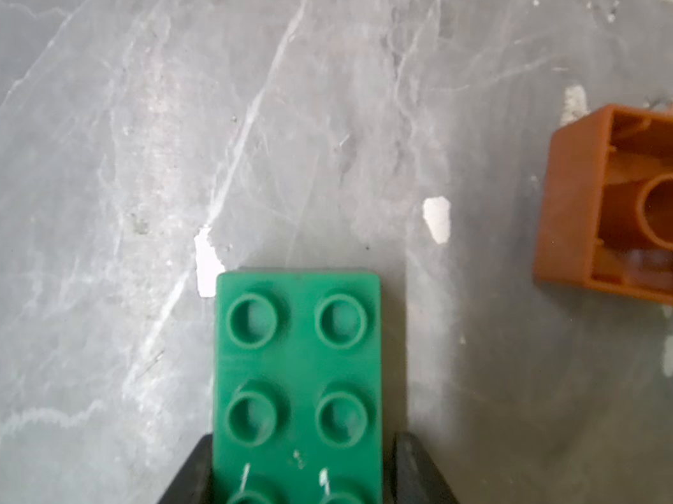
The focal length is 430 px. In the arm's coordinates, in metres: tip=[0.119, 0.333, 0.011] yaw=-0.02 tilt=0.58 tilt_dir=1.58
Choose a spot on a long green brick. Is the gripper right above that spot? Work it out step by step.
Long green brick: at (296, 425)
Going straight down, the gripper lands at: (302, 458)
Offset right in the picture ≈ -0.001 m
Offset up in the picture ≈ 0.012 m
Picture right, in the arm's axes = (cos(yaw), sin(yaw)) = (cos(-0.02), sin(-0.02)) = (1.000, -0.020)
Picture up, in the arm's axes = (-sin(yaw), cos(yaw)) = (0.020, 1.000)
Move = offset right × picture right + offset up × picture up = -0.001 × (1.000, -0.020) + 0.012 × (0.020, 1.000) = (-0.001, 0.012) m
Goal = tip + move = (0.119, 0.333) + (-0.001, 0.012) = (0.118, 0.345) m
Length of the move = √((-0.001)² + 0.012²) = 0.012 m
Lined up (within 0.02 m)? 0.012 < 0.02, so yes
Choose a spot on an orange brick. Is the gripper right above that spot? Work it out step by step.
Orange brick: at (661, 213)
Going straight down, the gripper lands at: (302, 458)
Offset right in the picture ≈ 0.072 m
Offset up in the picture ≈ 0.049 m
Picture right, in the arm's axes = (cos(yaw), sin(yaw)) = (cos(-0.02), sin(-0.02)) = (1.000, -0.020)
Picture up, in the arm's axes = (-sin(yaw), cos(yaw)) = (0.020, 1.000)
Move = offset right × picture right + offset up × picture up = 0.072 × (1.000, -0.020) + 0.049 × (0.020, 1.000) = (0.073, 0.048) m
Goal = tip + move = (0.119, 0.333) + (0.073, 0.048) = (0.192, 0.381) m
Length of the move = √(0.073² + 0.048²) = 0.087 m
Lined up (within 0.02 m)? 0.087 ≥ 0.02, so no
